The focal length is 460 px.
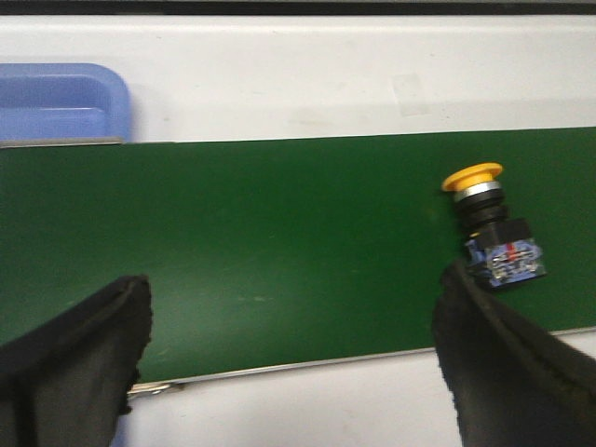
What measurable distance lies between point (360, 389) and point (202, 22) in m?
0.35

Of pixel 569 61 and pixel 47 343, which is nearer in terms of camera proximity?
pixel 47 343

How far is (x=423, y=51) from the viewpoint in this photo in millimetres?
461

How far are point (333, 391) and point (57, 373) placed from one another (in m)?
0.28

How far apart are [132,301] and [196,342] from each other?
0.17m

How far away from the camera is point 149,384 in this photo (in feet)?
0.82

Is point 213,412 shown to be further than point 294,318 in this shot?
Yes

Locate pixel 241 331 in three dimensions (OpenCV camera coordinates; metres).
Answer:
(-0.033, 0.075, 0.268)

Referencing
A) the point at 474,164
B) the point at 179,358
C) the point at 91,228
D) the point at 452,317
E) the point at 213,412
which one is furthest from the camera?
the point at 474,164

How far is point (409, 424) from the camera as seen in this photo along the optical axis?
31.8cm

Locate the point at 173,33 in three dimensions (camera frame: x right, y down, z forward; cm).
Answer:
(-11.7, -15.8, 43.0)

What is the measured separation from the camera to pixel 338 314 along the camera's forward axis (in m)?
0.28

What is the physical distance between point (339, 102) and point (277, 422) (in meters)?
0.27

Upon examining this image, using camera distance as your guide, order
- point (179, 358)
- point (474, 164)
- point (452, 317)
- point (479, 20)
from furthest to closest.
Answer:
point (479, 20)
point (474, 164)
point (179, 358)
point (452, 317)

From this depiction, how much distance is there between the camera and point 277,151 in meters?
0.32

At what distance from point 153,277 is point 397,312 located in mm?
150

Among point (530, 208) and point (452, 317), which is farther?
point (530, 208)

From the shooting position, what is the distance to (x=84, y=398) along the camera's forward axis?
0.08 m

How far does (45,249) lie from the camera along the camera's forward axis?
0.891 feet

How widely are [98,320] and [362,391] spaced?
27.4 cm

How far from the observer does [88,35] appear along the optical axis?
1.365 ft

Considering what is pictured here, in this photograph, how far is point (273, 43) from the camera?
44.1cm

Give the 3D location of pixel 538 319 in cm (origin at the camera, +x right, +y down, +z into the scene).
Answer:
(15.3, 7.5, 29.3)
